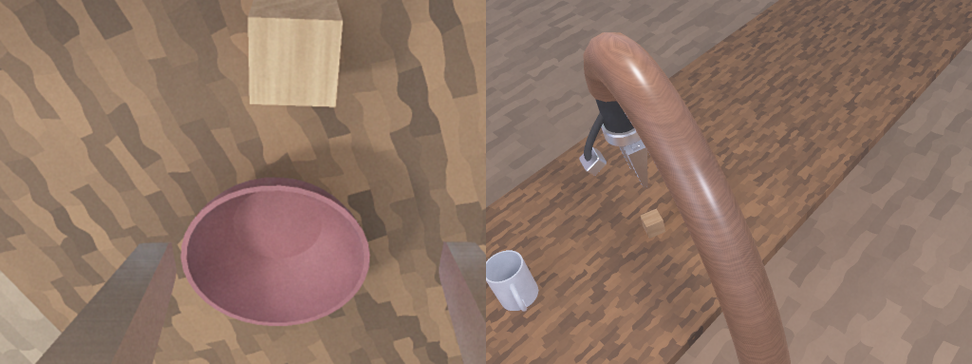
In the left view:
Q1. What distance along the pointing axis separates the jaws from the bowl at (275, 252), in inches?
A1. 6.2

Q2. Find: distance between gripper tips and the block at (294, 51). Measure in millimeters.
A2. 120

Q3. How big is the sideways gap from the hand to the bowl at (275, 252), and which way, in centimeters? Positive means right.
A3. -1.9

